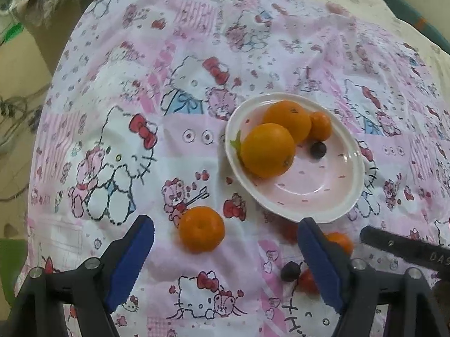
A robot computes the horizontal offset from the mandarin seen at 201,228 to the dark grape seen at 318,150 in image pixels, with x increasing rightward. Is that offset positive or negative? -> positive
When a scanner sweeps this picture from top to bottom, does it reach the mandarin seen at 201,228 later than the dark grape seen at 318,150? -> yes
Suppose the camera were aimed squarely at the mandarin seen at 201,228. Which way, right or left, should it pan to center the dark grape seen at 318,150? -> right
